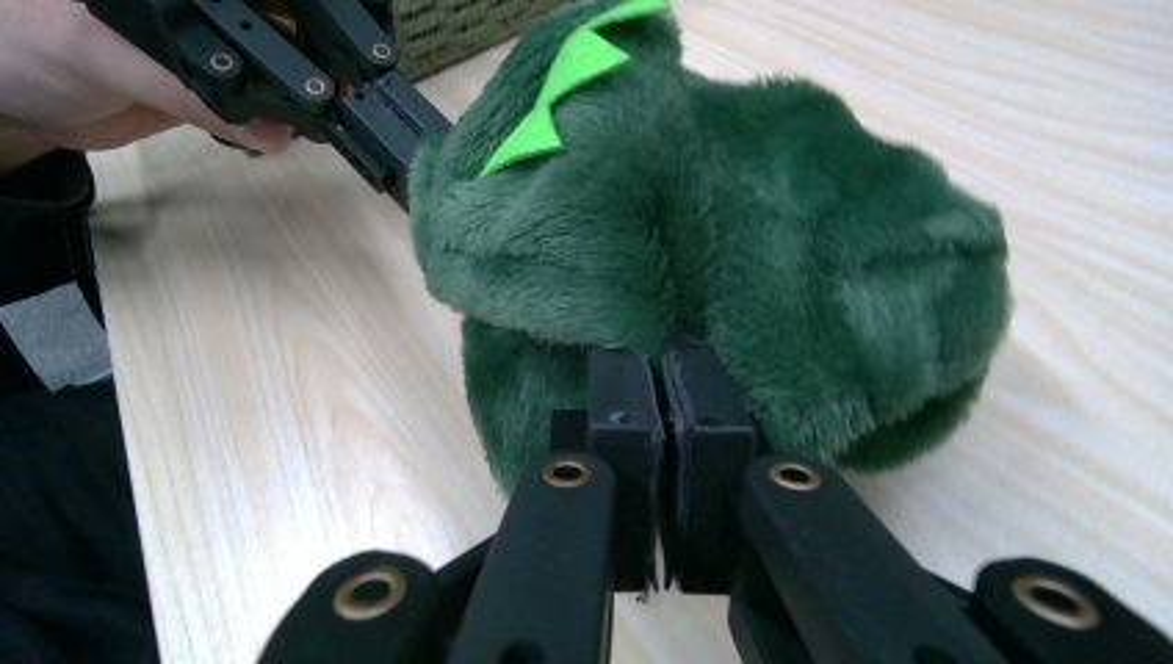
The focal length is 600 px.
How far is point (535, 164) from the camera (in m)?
0.095
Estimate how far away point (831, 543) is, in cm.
5.8
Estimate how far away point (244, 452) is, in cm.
20.1
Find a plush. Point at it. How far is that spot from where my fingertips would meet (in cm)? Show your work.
Where the fingertips would meet: at (633, 366), depth ≈ 11.2 cm
Plush: at (657, 206), depth ≈ 9.5 cm
Ahead = object depth − fingertip depth = 9.5 − 11.2 = -1.7 cm
Right of the fingertips ≈ 0.2 cm
Down from the fingertips ≈ -2.6 cm
Total distance = √(ahead² + right² + down²) = √((-1.7)² + 0.2² + (-2.6)²) = 3.1 cm
